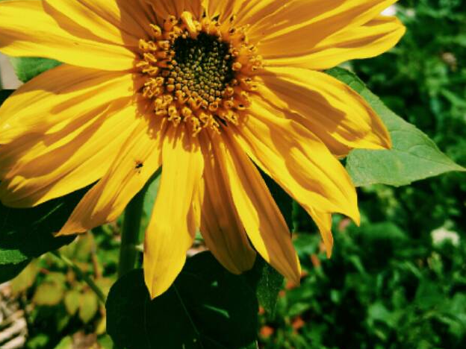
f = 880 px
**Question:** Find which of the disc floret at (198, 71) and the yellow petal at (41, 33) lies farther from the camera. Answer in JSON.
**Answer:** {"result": "disc floret"}

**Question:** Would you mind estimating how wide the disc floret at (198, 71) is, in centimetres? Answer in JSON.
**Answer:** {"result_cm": 4.2}

